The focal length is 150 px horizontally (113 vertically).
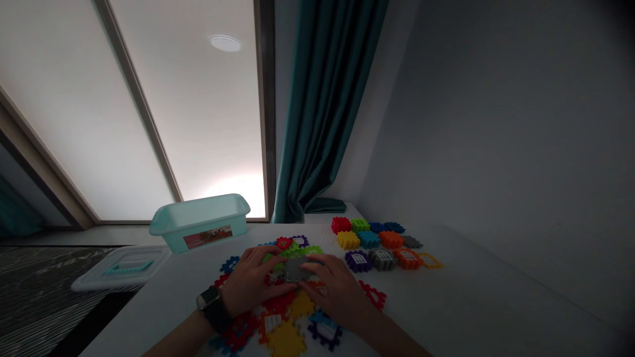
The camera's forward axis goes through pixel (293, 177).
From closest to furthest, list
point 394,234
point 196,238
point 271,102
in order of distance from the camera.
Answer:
point 196,238 < point 394,234 < point 271,102

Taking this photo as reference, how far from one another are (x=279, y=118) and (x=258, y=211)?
1.142 meters

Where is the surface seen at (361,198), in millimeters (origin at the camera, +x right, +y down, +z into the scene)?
(528, 215, 1202)

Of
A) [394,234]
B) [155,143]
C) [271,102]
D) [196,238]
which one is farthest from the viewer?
[155,143]

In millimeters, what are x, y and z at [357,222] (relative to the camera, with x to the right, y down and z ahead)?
(221, 205, 535)

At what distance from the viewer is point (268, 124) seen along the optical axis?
37.48 inches

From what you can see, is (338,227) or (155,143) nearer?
(338,227)

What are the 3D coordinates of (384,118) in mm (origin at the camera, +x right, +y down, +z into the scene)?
(562, -493, 961)

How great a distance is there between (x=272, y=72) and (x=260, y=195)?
3.737 feet

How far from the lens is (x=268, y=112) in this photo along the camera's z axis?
914 millimetres

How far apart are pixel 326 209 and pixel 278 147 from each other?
2.196ft

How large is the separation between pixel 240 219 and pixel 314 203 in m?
0.770

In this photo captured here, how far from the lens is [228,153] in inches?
48.95

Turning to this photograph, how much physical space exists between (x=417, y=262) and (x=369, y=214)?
2.574 ft

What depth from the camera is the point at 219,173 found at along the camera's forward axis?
138.1 cm

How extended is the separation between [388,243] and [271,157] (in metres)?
0.874

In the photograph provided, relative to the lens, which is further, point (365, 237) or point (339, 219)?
point (339, 219)

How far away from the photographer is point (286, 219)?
123.6cm

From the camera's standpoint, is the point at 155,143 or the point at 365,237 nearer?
the point at 365,237

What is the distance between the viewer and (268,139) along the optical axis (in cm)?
100.9

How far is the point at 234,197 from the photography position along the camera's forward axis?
0.570 metres

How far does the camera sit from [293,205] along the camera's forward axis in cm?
115.2

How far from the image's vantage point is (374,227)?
1.779 feet
